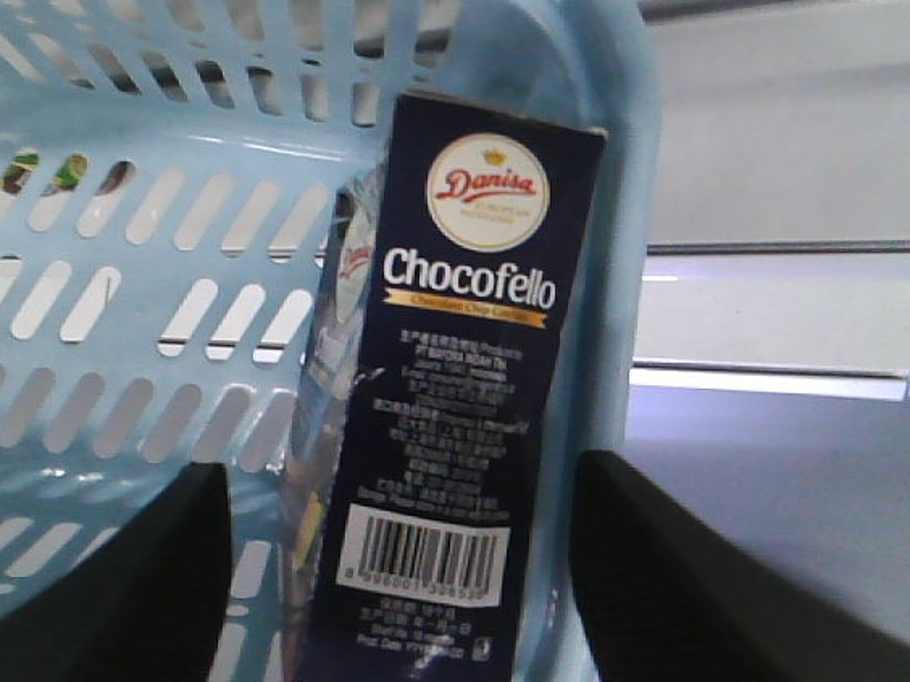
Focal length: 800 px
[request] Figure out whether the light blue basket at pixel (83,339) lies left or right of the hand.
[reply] left
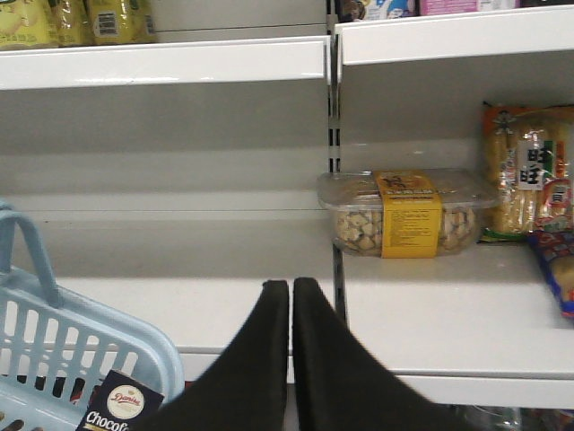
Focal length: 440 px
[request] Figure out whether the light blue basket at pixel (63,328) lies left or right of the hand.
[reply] left
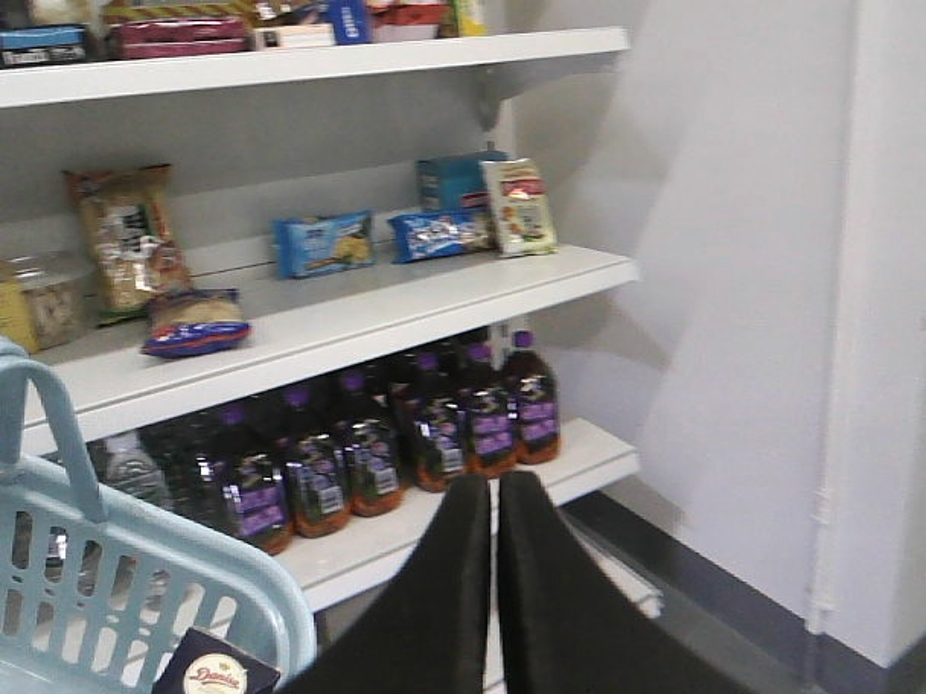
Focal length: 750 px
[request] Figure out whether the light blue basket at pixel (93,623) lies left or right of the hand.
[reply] left
